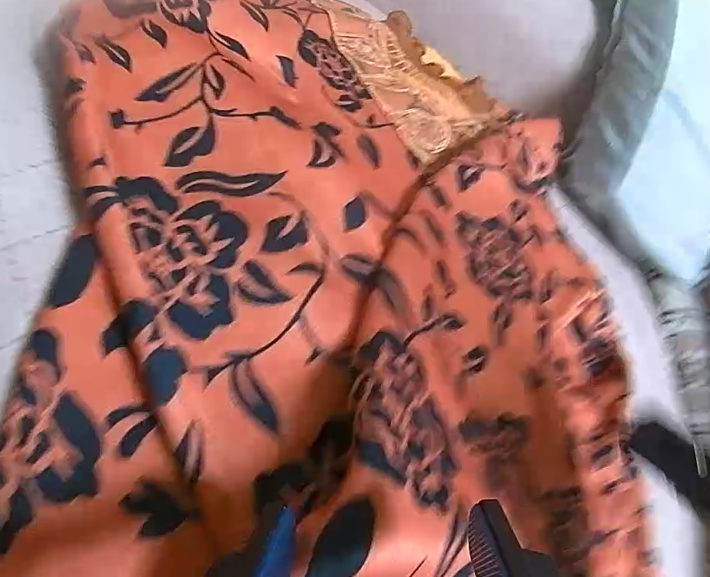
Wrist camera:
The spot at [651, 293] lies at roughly 27.3 inches from the camera.
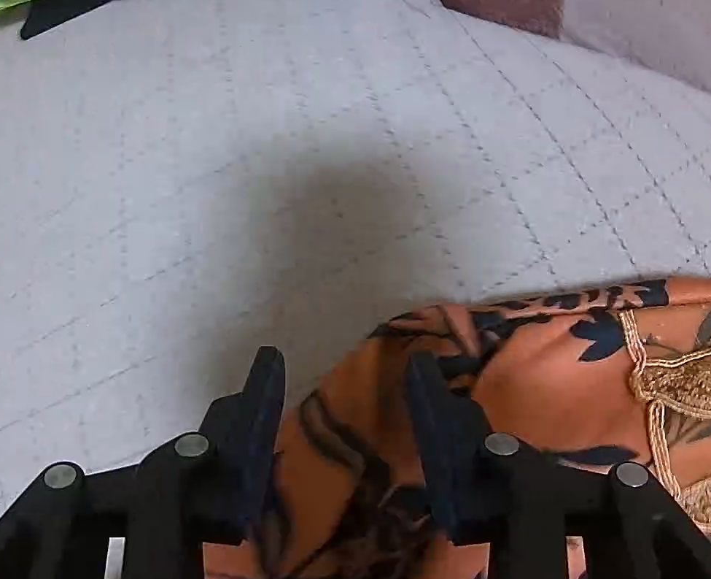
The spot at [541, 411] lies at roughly 4.9 inches from the camera.
